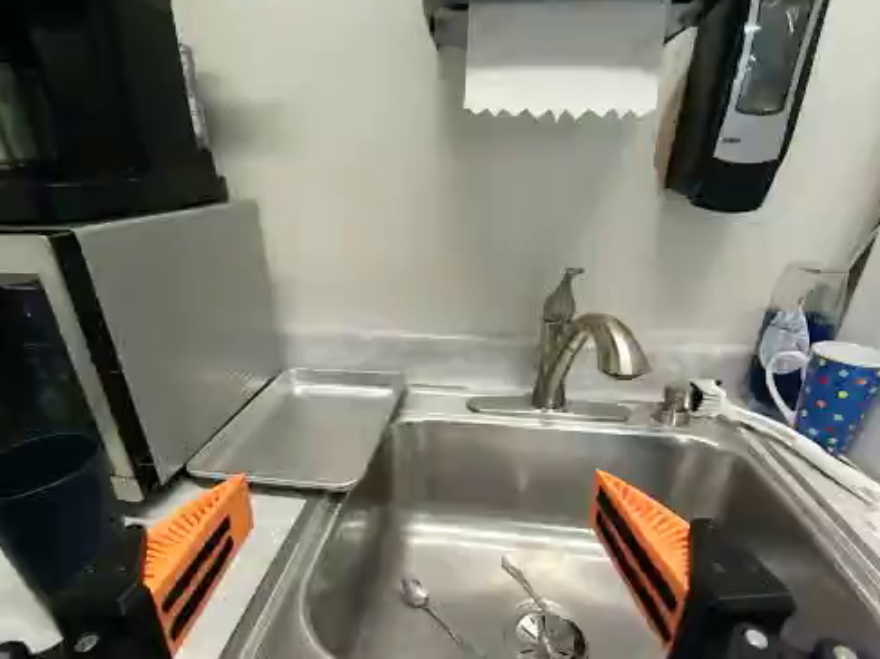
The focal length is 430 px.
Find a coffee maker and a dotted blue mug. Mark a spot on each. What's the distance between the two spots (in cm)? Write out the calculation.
Coffee maker: at (24, 78), depth: about 44.3 cm
Dotted blue mug: at (844, 379), depth: about 54.3 cm
Gap in the image plane: about 102.1 cm
Depth gap = 54.3 - 44.3 = 10.0 cm
Straight-line distance = sqrt(gap in the image plane^2 + depth gap^2) = sqrt(102.1^2 + 10.0^2) = 102.6 cm
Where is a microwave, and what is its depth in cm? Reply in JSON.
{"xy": [129, 332], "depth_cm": 44.1}
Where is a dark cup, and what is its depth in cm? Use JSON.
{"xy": [40, 495], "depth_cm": 29.9}
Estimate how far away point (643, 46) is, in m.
0.435
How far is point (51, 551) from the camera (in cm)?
32.1
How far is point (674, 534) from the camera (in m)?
0.134
